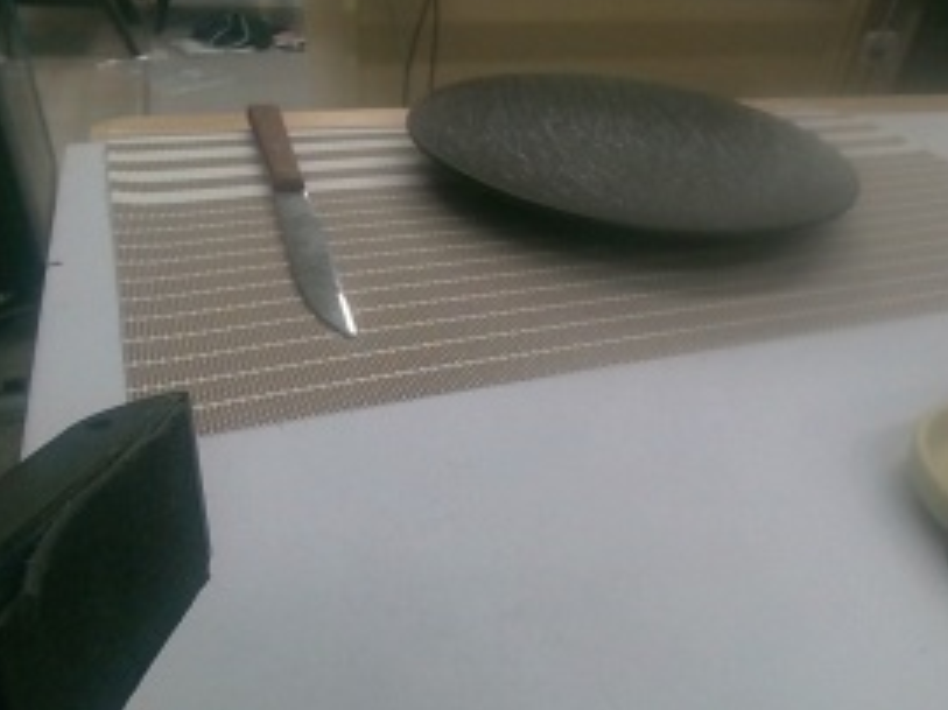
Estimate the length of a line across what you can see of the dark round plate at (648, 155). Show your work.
True size: about 20.1 cm
Edges: (411, 117), (856, 191)
Size in the image = sqrt((856 - 411)^2 + (191 - 117)^2) = 451 px
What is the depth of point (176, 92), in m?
2.185
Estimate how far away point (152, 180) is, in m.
0.323
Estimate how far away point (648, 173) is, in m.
0.363
